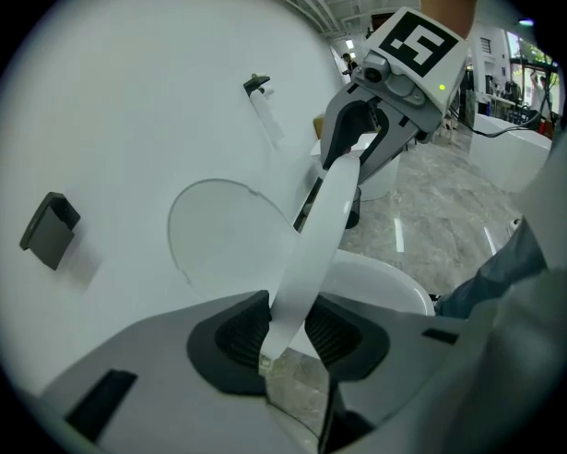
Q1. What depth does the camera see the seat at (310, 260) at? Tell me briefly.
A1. Looks like 0.088 m.

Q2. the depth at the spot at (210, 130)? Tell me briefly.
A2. Roughly 0.509 m.

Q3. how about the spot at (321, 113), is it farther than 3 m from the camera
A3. No

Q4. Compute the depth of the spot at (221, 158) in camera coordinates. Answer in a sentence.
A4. The depth is 0.581 m.

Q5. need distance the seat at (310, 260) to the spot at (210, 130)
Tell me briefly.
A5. Estimated: 0.710 m.

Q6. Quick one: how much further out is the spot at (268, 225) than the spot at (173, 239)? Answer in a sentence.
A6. Depth difference is 0.186 m.

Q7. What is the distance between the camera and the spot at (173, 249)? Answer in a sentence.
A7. That's 0.249 m.

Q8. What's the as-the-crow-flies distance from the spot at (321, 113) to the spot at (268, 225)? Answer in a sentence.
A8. That's roughly 1.944 m.

